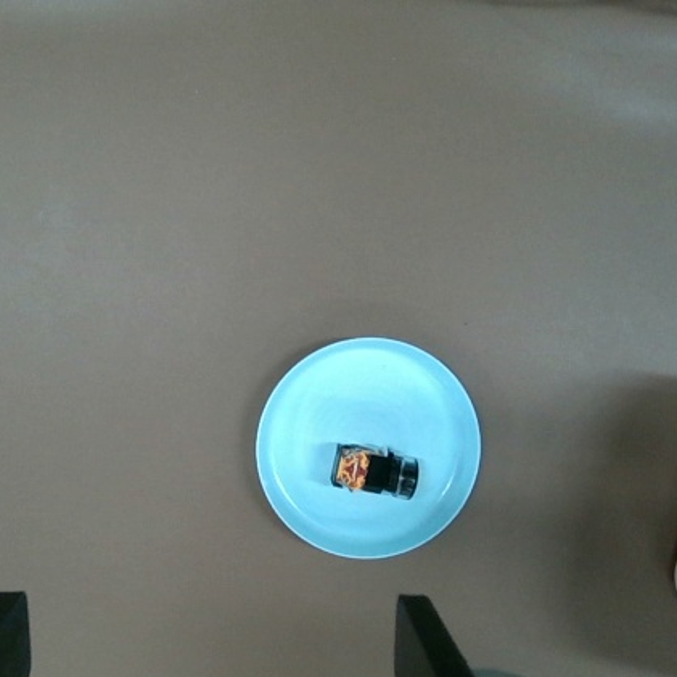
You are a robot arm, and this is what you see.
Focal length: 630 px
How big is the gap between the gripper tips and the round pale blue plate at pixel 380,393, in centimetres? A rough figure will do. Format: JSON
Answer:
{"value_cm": 39}
